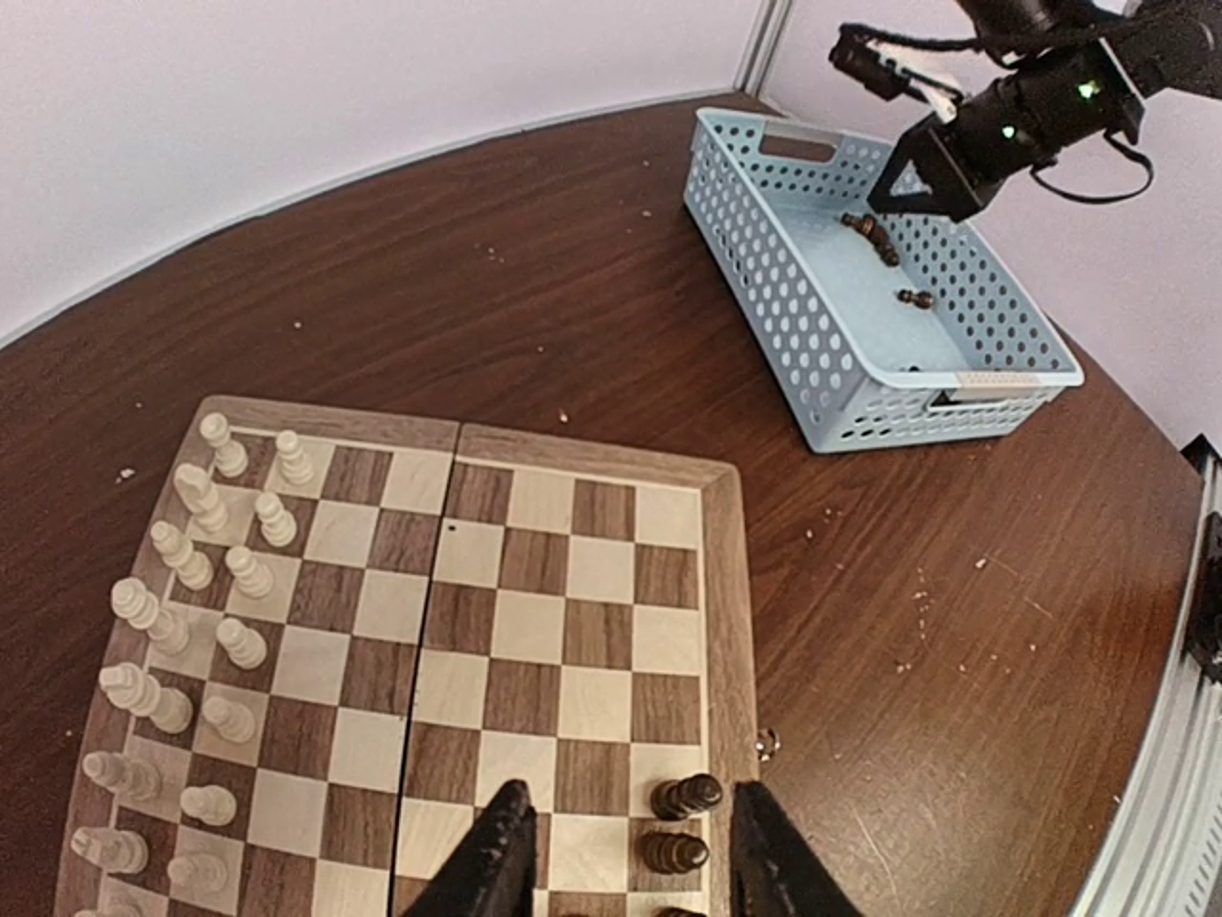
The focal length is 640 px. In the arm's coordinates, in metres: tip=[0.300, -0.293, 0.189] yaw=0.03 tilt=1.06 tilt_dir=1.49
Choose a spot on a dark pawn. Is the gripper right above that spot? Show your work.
Dark pawn: at (676, 801)
Where the gripper would land: (556, 849)
Gap right in the image ≈ 0.040 m
Gap up in the image ≈ 0.018 m
Image right, in the arm's axes = (cos(yaw), sin(yaw)) = (cos(0.03), sin(0.03)) = (1.000, 0.030)
Image up, in the arm's axes = (-sin(yaw), cos(yaw)) = (-0.030, 1.000)
Move = gap right × image right + gap up × image up = 0.040 × (1.000, 0.030) + 0.018 × (-0.030, 1.000) = (0.039, 0.019) m
Target = tip + move = (0.300, -0.293) + (0.039, 0.019) = (0.339, -0.274) m
Length of the move = √(0.039² + 0.019²) = 0.043 m
Lined up (within 0.02 m)? 0.043 ≥ 0.02, so no
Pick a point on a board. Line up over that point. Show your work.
Board: at (499, 606)
Where the gripper would land: (556, 849)
Gap right in the image ≈ -0.030 m
Gap up in the image ≈ 0.098 m
Image right, in the arm's axes = (cos(yaw), sin(yaw)) = (cos(0.03), sin(0.03)) = (1.000, 0.030)
Image up, in the arm's axes = (-sin(yaw), cos(yaw)) = (-0.030, 1.000)
Move = gap right × image right + gap up × image up = -0.030 × (1.000, 0.030) + 0.098 × (-0.030, 1.000) = (-0.033, 0.097) m
Target = tip + move = (0.300, -0.293) + (-0.033, 0.097) = (0.267, -0.196) m
Length of the move = √((-0.033)² + 0.097²) = 0.102 m
Lined up to begin with (within 0.02 m)? 0.102 ≥ 0.02, so no
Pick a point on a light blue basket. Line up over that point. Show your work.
Light blue basket: at (854, 392)
Where the gripper would land: (556, 849)
Gap right in the image ≈ 0.142 m
Gap up in the image ≈ 0.220 m
Image right, in the arm's axes = (cos(yaw), sin(yaw)) = (cos(0.03), sin(0.03)) = (1.000, 0.030)
Image up, in the arm's axes = (-sin(yaw), cos(yaw)) = (-0.030, 1.000)
Move = gap right × image right + gap up × image up = 0.142 × (1.000, 0.030) + 0.220 × (-0.030, 1.000) = (0.135, 0.224) m
Target = tip + move = (0.300, -0.293) + (0.135, 0.224) = (0.435, -0.069) m
Length of the move = √(0.135² + 0.224²) = 0.262 m
Lined up to begin with (within 0.02 m)? 0.262 ≥ 0.02, so no
